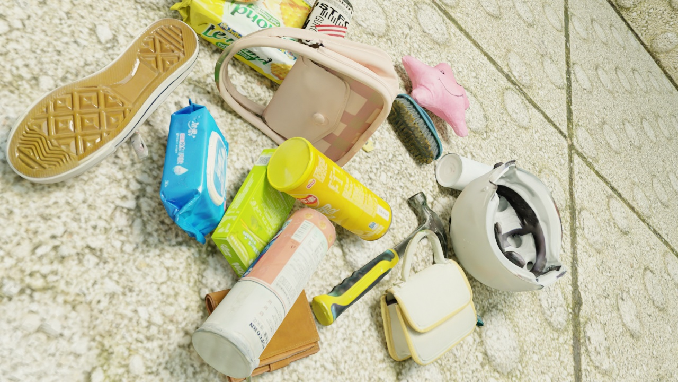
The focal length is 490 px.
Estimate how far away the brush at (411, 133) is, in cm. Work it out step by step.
Edges: (396, 95), (436, 159)
True size across the view ≈ 14.2 cm
Size in pixels = √((436 − 396)² + (159 − 95)²) = 75 px
Depth = focal length × true size ÷ size in pixels = 490 × 14.2 ÷ 75 = 92.8 cm
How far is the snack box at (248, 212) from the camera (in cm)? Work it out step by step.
Edges: (275, 149), (216, 246)
True size across the view ≈ 14.5 cm
Size in pixels = √((275 − 216)² + (246 − 149)²) = 114 px
Depth = focal length × true size ÷ size in pixels = 490 × 14.5 ÷ 114 = 62.3 cm
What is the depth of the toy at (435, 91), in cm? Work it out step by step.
Edges: (403, 56), (467, 134)
True size across the view ≈ 20.8 cm
Size in pixels = √((467 − 403)² + (134 − 56)²) = 101 px
Depth = focal length × true size ÷ size in pixels = 490 × 20.8 ÷ 101 = 100.9 cm
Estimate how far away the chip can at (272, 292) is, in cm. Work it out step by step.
Edges: (330, 221), (210, 366)
True size across the view ≈ 21.8 cm
Size in pixels = √((330 − 210)² + (366 − 221)²) = 188 px
Depth = focal length × true size ÷ size in pixels = 490 × 21.8 ÷ 188 = 56.8 cm
